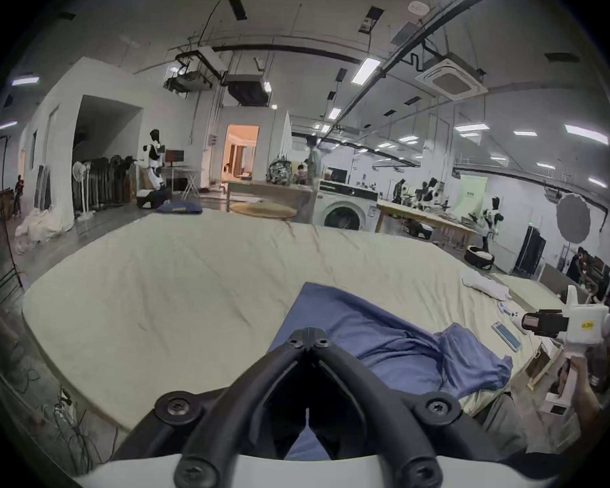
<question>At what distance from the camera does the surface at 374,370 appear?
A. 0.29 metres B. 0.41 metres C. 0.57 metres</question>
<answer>A</answer>
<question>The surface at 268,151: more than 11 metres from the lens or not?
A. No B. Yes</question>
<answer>A</answer>
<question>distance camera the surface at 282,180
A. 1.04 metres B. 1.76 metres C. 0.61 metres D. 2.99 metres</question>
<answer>B</answer>
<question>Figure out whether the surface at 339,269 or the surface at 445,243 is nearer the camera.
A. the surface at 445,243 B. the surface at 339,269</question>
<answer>B</answer>
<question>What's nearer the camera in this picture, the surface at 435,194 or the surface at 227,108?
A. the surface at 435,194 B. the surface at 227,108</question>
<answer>A</answer>
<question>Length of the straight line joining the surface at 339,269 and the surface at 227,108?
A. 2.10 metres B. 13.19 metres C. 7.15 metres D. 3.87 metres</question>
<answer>C</answer>
